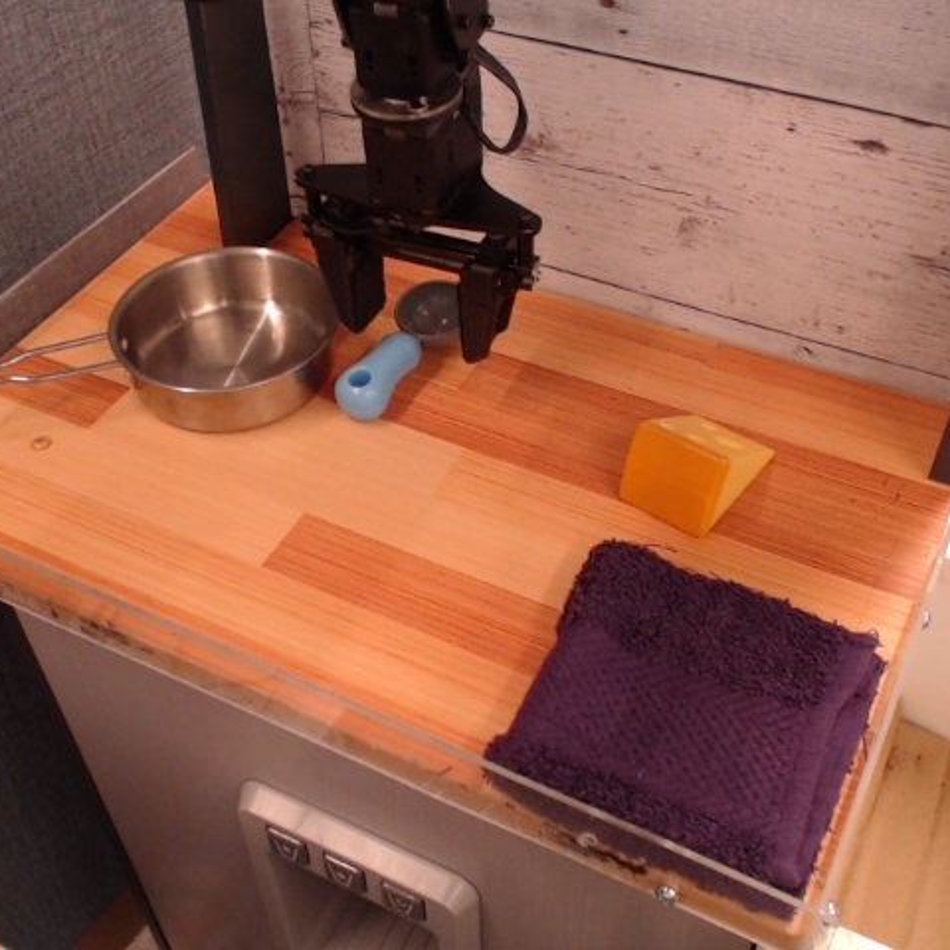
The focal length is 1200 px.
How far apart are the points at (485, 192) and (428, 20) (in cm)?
7.9
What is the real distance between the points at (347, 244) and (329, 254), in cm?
0.9
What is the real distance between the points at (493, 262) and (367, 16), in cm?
10.0
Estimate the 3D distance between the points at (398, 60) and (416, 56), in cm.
0.7
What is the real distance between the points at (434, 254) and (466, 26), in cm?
9.1
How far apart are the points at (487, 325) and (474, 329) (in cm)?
0.7
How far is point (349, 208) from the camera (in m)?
0.481
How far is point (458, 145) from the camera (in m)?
0.450
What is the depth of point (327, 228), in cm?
47.4
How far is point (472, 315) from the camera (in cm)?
47.2
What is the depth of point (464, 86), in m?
0.440
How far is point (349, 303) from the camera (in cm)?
49.8
